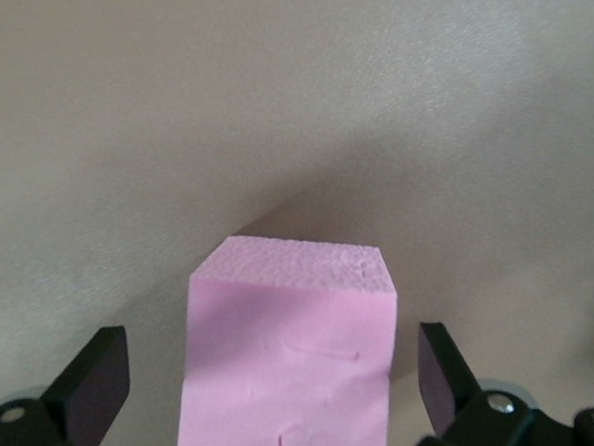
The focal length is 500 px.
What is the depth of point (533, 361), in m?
0.191
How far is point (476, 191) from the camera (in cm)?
19.1
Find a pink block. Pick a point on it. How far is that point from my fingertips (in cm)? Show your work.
Where the fingertips would meet: at (273, 333), depth ≈ 16.4 cm
Pink block: at (293, 317), depth ≈ 13.7 cm
Forward = object depth − fingertip depth = 13.7 − 16.4 = -2.7 cm
Right of the fingertips ≈ 0.7 cm
Down from the fingertips ≈ -1.4 cm
Distance = √(forward² + right² + down²) = √((-2.7)² + 0.7² + (-1.4)²) = 3.1 cm
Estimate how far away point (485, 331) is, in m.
0.192
